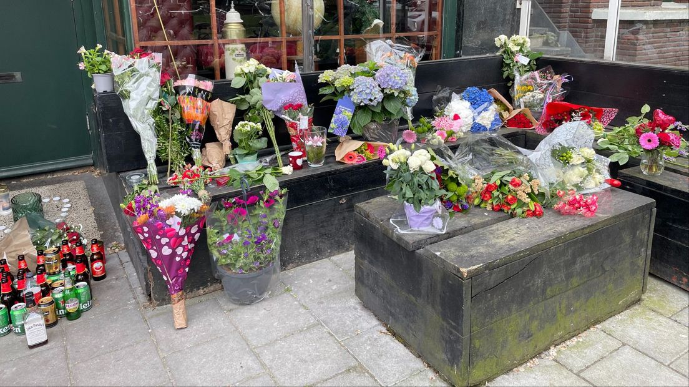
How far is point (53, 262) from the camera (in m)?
3.432
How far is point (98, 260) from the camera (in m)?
3.736
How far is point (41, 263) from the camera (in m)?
3.365
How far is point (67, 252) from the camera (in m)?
3.547
